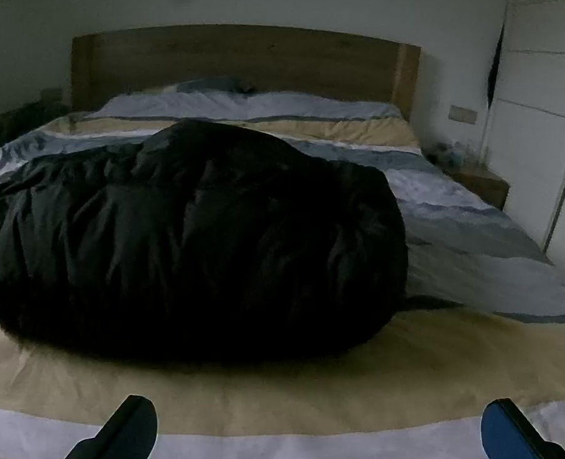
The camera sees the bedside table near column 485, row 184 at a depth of 1.72 m.
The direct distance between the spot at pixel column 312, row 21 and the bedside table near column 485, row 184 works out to 1.21 m.
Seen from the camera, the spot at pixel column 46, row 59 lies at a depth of 1.80 m.
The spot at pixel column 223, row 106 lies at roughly 1.68 m from the camera.
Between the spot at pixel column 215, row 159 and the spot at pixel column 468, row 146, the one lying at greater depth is the spot at pixel column 468, row 146.
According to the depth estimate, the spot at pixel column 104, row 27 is 1.76 m from the camera.
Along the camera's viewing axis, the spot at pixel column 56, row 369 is 0.33 m out.
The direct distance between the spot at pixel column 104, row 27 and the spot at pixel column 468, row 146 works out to 2.17 m.
